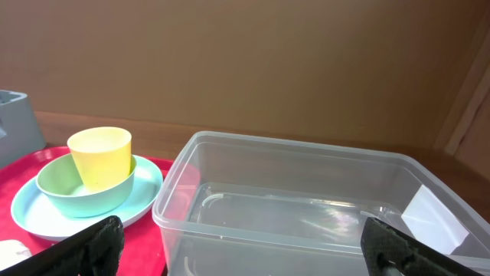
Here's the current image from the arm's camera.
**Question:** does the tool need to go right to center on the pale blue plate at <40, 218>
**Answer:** no

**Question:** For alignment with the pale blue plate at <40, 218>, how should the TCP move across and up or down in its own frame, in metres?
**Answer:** 0.259 metres left, then 0.154 metres down

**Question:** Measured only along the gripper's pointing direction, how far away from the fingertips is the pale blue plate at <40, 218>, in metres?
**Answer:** 0.168 metres

